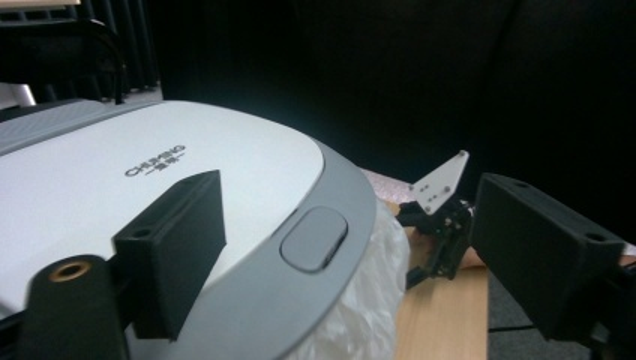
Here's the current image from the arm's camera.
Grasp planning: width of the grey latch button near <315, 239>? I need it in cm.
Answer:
2.4
